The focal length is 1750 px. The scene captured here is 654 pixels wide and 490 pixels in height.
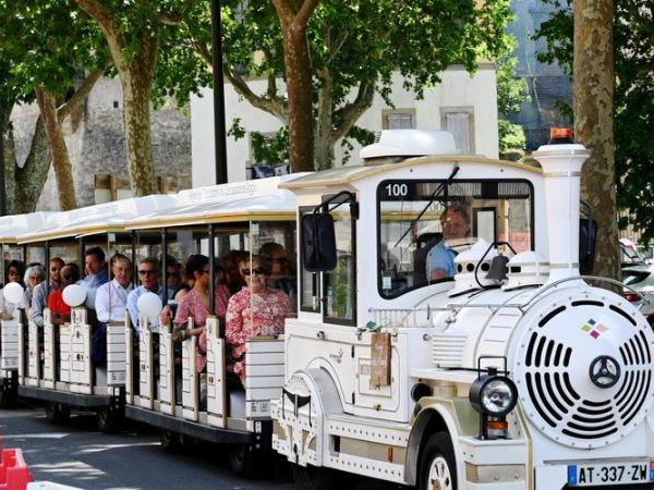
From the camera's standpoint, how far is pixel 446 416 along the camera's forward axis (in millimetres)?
10210

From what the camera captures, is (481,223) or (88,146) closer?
(481,223)

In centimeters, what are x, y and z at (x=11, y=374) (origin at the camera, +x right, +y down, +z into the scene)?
(-420, 172, 2329)

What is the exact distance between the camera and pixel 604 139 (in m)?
19.1

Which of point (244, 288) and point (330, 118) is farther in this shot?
point (330, 118)

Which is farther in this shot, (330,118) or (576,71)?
(330,118)

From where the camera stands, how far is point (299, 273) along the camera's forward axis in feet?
43.8

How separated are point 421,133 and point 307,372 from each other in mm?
1914

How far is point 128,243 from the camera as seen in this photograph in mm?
19317

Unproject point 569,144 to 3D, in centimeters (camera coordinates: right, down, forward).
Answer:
(147, -61, 1058)

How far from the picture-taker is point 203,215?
15.4 meters

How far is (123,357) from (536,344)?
9.29m

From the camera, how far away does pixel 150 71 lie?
33.4 metres

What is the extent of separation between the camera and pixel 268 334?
14477 mm

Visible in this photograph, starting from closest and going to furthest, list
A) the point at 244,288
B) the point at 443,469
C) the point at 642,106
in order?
the point at 443,469, the point at 244,288, the point at 642,106

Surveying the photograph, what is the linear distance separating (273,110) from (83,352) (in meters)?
23.3

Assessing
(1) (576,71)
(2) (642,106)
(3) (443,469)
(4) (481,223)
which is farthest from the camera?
(2) (642,106)

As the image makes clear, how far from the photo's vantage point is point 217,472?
1553 cm

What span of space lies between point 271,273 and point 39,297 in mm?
8138

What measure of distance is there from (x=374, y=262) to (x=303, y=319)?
1.41m

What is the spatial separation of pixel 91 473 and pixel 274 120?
124 feet

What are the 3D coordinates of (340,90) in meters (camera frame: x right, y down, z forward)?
(0.33, -3.79, 43.00)

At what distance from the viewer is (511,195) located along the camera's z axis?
40.5 feet
